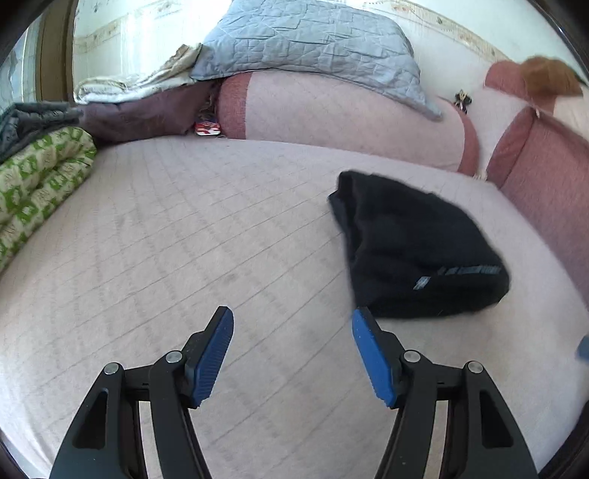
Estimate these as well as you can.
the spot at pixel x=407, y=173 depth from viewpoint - 45.9 cm
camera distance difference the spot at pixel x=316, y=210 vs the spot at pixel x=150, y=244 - 7.5 cm
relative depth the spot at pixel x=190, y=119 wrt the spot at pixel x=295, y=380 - 33.5 cm
